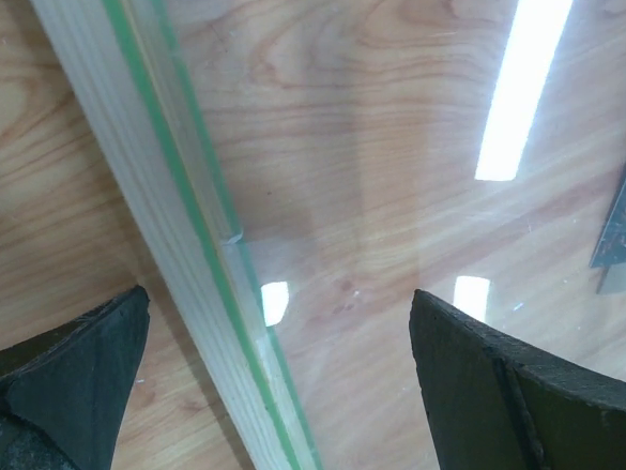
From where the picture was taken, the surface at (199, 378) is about 173 mm away.
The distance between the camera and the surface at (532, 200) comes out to 232 mm.
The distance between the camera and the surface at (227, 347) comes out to 170 mm.
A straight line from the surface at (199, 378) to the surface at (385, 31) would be 141 mm long.
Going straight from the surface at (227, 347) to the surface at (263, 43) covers 105 mm.
